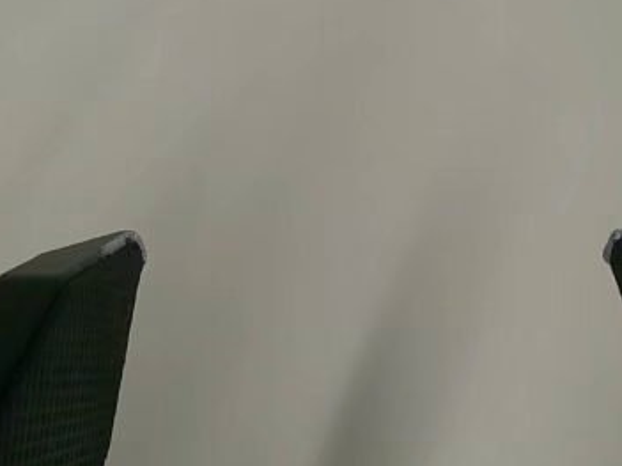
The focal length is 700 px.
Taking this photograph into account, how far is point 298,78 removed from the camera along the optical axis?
214mm

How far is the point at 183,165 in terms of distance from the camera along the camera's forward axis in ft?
0.653

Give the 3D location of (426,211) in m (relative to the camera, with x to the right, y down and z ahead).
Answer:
(0.034, -0.006, 0.204)

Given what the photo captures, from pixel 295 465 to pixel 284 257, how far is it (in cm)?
5.4

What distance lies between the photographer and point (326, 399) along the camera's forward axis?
18.3 cm

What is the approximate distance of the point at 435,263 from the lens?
0.654 ft

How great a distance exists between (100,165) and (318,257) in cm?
6.6

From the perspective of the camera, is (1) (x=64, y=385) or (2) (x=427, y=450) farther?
(2) (x=427, y=450)

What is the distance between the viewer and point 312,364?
0.607ft

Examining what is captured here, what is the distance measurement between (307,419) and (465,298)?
2.18 inches

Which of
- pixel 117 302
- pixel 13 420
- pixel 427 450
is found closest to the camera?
pixel 13 420

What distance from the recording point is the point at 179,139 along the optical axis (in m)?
0.202

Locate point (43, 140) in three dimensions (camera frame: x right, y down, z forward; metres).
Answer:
(-0.075, -0.026, 0.196)

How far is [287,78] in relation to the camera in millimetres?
213

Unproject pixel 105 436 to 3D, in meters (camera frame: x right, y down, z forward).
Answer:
(-0.025, 0.025, 0.087)

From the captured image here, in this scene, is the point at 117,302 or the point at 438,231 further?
the point at 438,231

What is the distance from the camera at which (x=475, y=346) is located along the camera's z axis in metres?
0.192

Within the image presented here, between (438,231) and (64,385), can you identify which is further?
(438,231)

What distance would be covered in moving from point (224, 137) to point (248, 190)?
0.018 metres

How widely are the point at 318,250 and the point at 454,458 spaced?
0.065 meters

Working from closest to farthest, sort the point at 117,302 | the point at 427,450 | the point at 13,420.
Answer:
the point at 13,420
the point at 117,302
the point at 427,450

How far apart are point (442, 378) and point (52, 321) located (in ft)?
0.447

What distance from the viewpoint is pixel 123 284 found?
0.095 m
